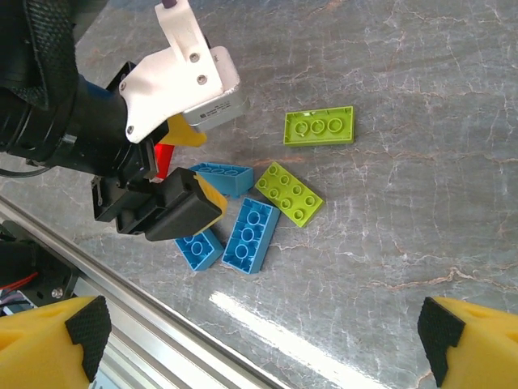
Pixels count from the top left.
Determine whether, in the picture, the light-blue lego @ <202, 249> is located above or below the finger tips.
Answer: above
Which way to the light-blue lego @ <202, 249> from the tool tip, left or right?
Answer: left
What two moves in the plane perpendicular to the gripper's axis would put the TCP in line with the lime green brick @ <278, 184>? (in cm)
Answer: 1.4 right, then 5.2 down
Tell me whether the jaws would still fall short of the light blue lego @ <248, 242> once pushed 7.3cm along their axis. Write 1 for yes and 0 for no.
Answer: 1
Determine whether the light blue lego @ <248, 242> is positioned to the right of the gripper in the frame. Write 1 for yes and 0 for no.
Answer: 0
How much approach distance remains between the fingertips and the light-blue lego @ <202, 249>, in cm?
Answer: 18.3
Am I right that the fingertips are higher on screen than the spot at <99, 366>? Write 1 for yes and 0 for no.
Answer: 1
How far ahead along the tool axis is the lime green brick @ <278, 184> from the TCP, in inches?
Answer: 8.0
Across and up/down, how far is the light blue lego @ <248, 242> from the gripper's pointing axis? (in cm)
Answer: 1.3 left, then 9.7 down
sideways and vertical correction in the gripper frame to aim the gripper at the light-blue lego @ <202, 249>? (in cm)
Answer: 5.8 left, then 11.2 down
